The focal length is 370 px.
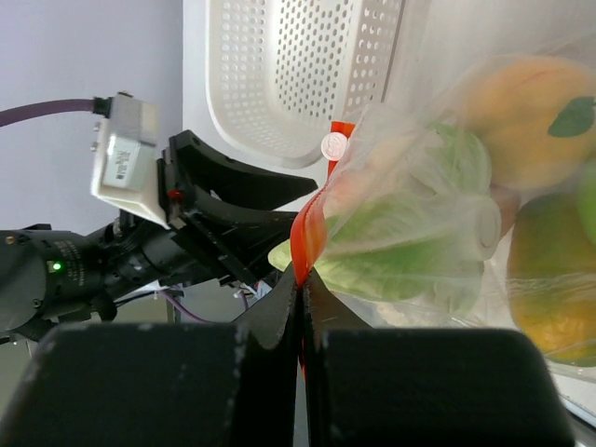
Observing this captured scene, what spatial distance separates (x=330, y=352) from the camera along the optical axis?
34 millimetres

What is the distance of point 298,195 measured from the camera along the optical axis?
0.34 meters

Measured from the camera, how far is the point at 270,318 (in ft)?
0.29

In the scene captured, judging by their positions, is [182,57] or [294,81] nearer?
[294,81]

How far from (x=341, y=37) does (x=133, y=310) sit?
2.477 ft

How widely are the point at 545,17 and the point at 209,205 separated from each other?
275mm

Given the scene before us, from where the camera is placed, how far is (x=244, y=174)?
0.992 ft

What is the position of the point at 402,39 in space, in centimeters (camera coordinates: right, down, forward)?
(10.1, -16.4, 34.9)

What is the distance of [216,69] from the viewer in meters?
0.47

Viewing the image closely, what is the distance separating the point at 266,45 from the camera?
19.43 inches

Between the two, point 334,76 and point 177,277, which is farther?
point 334,76

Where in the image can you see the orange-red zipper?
(307, 234)

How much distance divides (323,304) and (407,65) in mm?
319

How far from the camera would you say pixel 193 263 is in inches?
10.75

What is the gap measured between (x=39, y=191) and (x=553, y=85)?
78.1 centimetres

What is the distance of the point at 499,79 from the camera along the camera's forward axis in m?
0.28

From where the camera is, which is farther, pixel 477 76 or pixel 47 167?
pixel 47 167

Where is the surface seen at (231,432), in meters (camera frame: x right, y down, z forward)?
(-0.006, 0.020, 0.033)
